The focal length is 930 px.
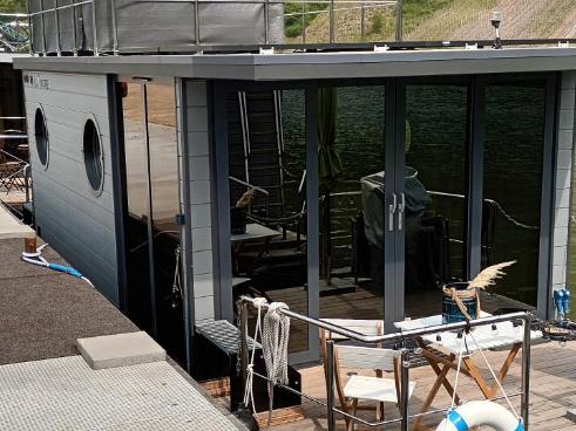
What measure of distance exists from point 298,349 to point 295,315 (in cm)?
181

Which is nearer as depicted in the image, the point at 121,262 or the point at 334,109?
the point at 334,109

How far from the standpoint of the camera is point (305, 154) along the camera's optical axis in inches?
249

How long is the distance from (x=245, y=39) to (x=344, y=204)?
3598mm

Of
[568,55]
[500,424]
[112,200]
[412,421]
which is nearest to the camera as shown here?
[500,424]

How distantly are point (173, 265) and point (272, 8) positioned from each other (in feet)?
13.4

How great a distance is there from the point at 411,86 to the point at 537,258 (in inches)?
69.3

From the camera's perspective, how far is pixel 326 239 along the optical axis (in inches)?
265

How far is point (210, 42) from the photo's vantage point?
952cm

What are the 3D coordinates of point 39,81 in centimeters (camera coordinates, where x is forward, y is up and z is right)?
(1032, 149, -276)

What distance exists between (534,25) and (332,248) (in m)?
60.6

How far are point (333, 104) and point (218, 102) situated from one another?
2.66ft

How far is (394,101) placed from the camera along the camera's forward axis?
6460mm

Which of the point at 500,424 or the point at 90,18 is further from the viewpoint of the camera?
the point at 90,18

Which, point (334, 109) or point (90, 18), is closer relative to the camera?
point (334, 109)

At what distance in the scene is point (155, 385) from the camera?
4.78 m

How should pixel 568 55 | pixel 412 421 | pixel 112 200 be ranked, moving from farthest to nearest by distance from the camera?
1. pixel 112 200
2. pixel 568 55
3. pixel 412 421

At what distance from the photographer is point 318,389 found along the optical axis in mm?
6004

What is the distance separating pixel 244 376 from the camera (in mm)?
5498

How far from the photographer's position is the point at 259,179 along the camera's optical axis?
21.3ft

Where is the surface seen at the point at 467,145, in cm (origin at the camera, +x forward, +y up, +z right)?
(690, 51, 132)

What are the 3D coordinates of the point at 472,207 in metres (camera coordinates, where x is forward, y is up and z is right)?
(6.92, 0.06, 1.36)

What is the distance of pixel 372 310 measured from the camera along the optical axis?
673 centimetres
